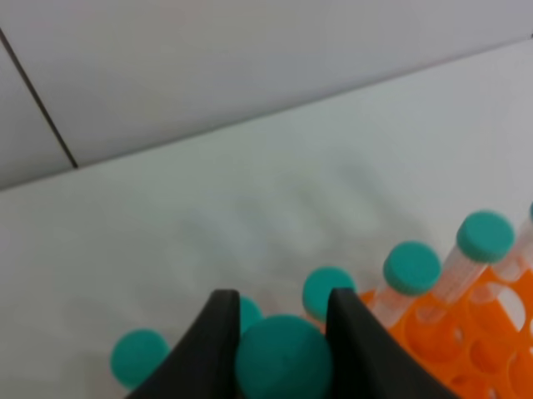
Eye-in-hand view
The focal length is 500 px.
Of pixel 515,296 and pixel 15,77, pixel 515,296 is lower.
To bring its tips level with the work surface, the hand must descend 17.3 cm.
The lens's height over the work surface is 29.4 cm.
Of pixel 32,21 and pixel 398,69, pixel 32,21 is higher.
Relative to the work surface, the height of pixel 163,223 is 0.0 cm.
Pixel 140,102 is 3.8 cm above the work surface.
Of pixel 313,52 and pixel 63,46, pixel 63,46 is higher.
